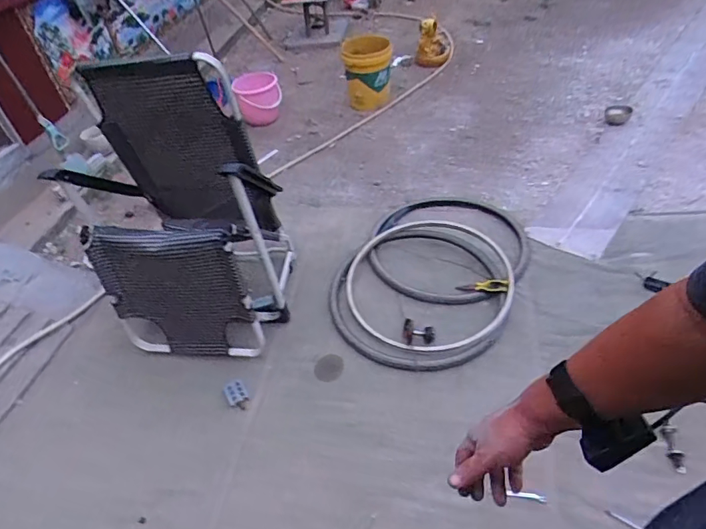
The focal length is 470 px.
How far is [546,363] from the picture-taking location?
1467 mm

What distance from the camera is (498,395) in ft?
4.620

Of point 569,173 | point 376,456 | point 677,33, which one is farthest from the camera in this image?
point 677,33

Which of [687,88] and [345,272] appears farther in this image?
[687,88]

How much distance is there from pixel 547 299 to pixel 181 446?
1282 millimetres

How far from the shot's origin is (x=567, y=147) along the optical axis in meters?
1.951

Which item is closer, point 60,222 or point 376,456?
point 376,456

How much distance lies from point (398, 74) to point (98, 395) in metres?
2.060

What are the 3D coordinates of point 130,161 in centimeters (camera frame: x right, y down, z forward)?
(-83.7, -38.8, 168.2)

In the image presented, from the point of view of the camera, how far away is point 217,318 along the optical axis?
1.517 meters

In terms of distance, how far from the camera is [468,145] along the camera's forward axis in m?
2.213

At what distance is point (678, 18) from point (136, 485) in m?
2.941

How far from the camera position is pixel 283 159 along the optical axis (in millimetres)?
2478

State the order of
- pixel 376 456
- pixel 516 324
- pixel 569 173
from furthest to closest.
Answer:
pixel 569 173, pixel 516 324, pixel 376 456

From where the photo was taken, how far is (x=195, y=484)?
1.325 meters

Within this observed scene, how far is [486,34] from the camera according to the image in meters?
2.457

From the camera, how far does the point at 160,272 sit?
141.2 centimetres

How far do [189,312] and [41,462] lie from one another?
0.658 m

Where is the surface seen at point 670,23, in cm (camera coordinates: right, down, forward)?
(145.6, -111.3, 227.1)

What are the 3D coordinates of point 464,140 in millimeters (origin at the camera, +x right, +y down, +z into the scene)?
(522, -587, 2248)

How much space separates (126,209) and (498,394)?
77.84 inches

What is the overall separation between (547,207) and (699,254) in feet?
1.598

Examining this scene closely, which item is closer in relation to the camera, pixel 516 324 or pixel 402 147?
pixel 516 324
